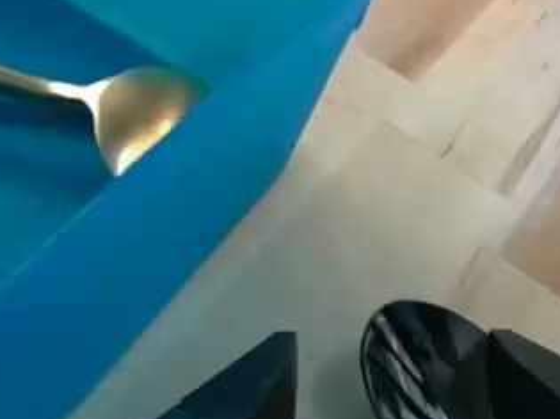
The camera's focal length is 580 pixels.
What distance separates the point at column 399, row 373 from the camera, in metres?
About 0.122 metres from the camera.

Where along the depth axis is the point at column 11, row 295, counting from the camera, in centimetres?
I'd estimate 7.0 centimetres.

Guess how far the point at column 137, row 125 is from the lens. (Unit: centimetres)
The point at column 137, row 125 sits about 14.9 centimetres away.

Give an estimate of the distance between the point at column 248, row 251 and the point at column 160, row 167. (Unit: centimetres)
Just about 6.2 centimetres.

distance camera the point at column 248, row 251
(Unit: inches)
I'd estimate 5.8 inches.

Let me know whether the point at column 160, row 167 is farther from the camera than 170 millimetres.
no

